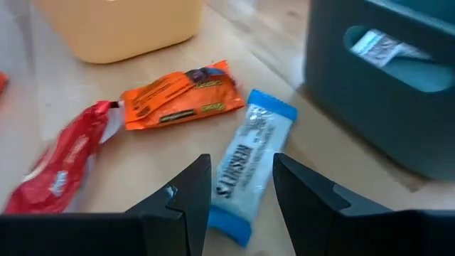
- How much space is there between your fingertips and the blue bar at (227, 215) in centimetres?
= 2.5
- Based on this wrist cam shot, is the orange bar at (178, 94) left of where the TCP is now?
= Yes
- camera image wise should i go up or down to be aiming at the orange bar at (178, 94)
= up
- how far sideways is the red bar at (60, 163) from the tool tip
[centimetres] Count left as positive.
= 9.4
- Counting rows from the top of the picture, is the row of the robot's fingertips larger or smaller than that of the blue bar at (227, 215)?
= Smaller
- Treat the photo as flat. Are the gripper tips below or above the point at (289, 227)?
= Above
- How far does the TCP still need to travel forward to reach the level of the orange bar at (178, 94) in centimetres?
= 4.9
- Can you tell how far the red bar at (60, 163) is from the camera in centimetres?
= 11.5
